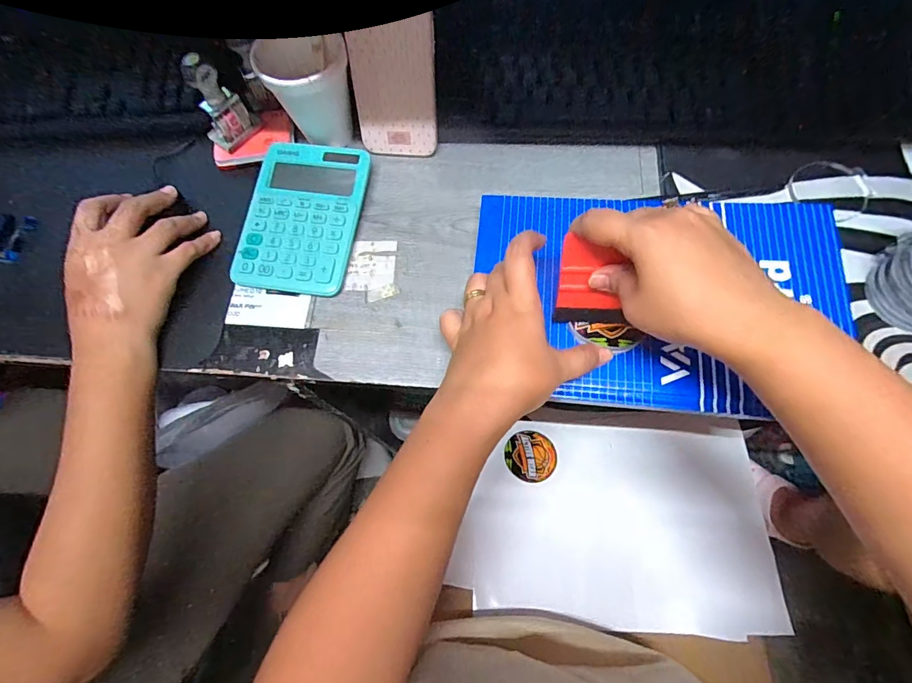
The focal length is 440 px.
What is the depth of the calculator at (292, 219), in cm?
41.4
